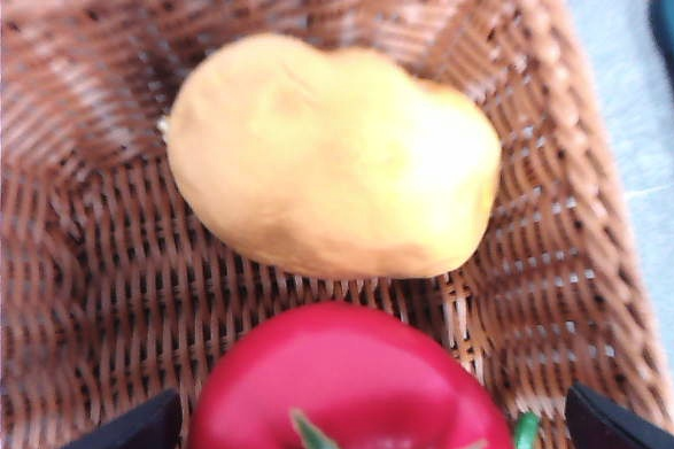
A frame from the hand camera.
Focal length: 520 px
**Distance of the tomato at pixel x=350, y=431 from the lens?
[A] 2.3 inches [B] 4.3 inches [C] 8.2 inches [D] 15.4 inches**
B

